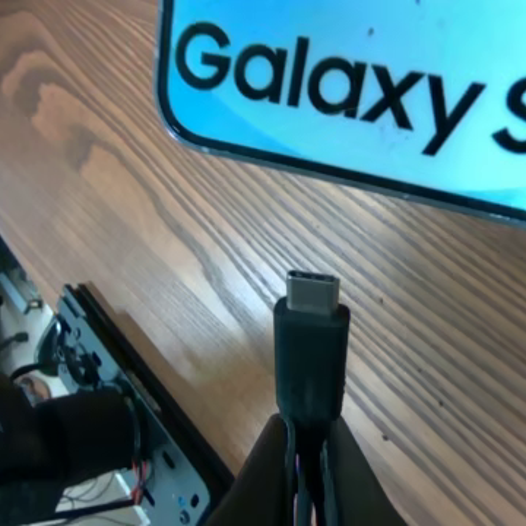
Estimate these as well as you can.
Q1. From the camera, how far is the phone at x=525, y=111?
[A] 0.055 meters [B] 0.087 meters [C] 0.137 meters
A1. A

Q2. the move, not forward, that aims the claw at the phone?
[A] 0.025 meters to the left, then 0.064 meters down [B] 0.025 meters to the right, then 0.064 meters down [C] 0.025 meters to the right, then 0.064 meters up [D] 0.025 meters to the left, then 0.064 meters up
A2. C

